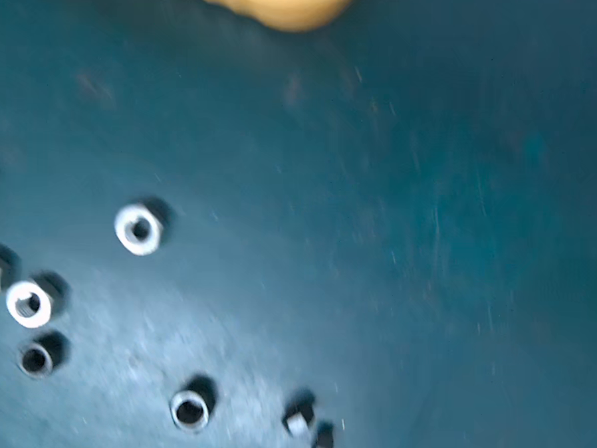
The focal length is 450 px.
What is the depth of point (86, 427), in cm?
28.0
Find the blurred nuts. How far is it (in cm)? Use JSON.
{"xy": [139, 228], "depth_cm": 26.3}
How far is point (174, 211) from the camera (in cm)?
26.1
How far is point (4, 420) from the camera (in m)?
0.280
